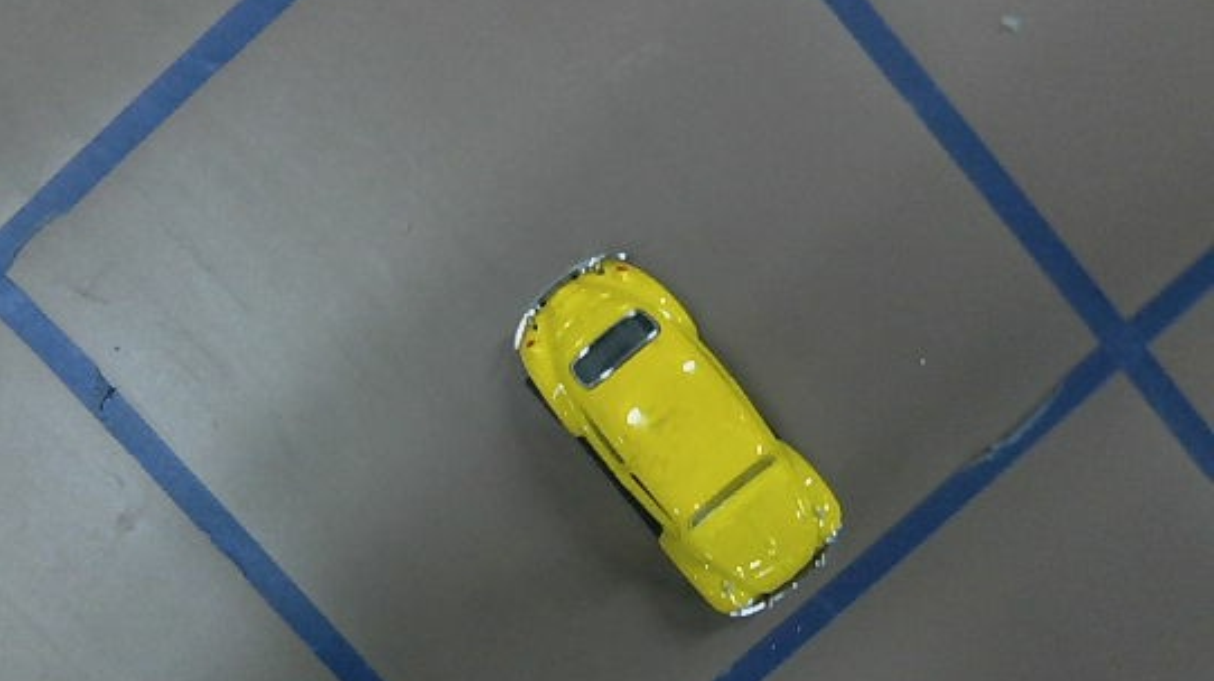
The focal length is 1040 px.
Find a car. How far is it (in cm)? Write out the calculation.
Position in the image: (744, 514)
Opposite edges: (554, 282), (796, 579)
Apparent size = sqrt((796 - 554)^2 + (579 - 282)^2) = 383 px
True size ≈ 10.9 cm
Depth = focal length * true size / apparent size = 1040 * 10.9 / 383 = 29.6 cm
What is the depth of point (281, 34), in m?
0.30
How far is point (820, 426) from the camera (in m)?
0.31
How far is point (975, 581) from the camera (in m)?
0.32
